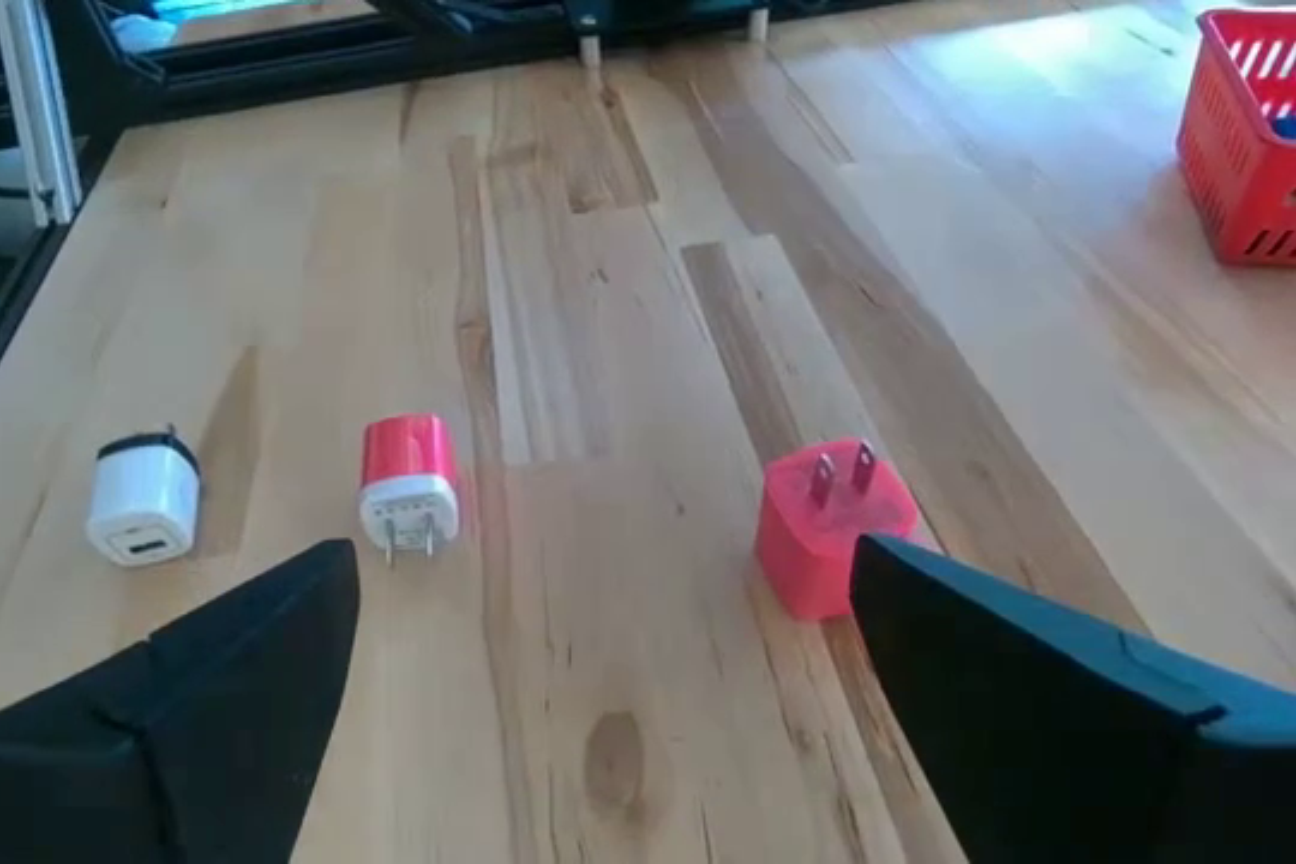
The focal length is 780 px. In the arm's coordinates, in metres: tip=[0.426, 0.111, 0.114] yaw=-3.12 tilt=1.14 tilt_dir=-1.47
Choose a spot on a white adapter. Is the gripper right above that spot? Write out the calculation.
White adapter: at (145, 500)
Where the gripper would land: (672, 837)
Gap right in the picture ≈ -0.158 m
Gap up in the picture ≈ 0.097 m
Picture right, in the arm's axes = (cos(yaw), sin(yaw)) = (cos(-3.12), sin(-3.12)) = (-1.000, -0.022)
Picture up, in the arm's axes = (-sin(yaw), cos(yaw)) = (0.022, -1.000)
Move = gap right · picture right + gap up · picture up = -0.158 · (-1.000, -0.022) + 0.097 · (0.022, -1.000) = (0.160, -0.094) m
New position = tip + move = (0.426, 0.111) + (0.160, -0.094) = (0.586, 0.017) m
Distance to move = √(0.160² + (-0.094)²) = 0.186 m
Lined up (within 0.02 m)? 0.186 ≥ 0.02, so no
